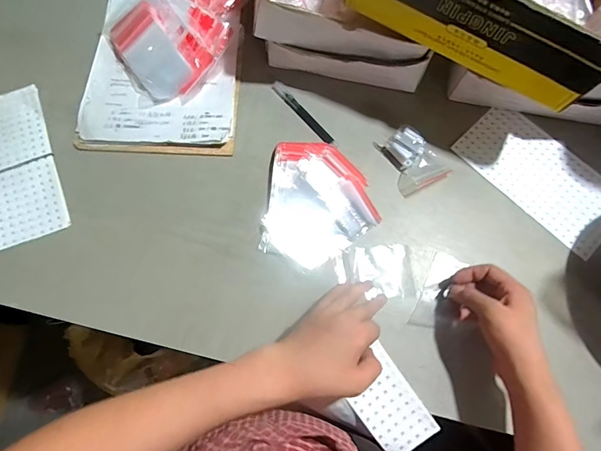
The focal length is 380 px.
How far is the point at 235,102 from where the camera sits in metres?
0.546

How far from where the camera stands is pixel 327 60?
1.703 ft

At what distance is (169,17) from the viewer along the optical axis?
1.762ft

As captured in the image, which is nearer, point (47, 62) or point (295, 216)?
point (295, 216)

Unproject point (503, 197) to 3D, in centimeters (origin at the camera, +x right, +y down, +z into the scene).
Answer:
(28.4, -3.9, 52.9)

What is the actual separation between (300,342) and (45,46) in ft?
2.138

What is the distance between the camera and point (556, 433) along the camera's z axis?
1.127ft

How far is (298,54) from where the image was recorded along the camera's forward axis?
52.6cm

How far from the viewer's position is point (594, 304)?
493 millimetres

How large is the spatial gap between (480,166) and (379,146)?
0.149 meters

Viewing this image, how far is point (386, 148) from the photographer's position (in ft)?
1.765

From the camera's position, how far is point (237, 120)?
1.776 ft

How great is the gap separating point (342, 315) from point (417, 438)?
17.8cm

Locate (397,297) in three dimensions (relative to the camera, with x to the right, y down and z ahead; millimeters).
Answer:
(122, 91, 475)

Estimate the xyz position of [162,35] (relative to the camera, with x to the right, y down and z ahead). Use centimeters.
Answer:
(-19.4, -26.7, 53.2)

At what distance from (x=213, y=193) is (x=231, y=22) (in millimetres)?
268

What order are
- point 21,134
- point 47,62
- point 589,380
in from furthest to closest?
point 47,62 > point 21,134 > point 589,380

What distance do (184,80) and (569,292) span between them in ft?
1.979

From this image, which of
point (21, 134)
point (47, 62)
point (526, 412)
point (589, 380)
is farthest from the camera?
point (47, 62)

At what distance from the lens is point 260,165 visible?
20.55 inches

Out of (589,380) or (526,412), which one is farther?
(589,380)

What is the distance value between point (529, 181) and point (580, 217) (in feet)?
0.271

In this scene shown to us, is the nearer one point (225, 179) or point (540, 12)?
point (540, 12)
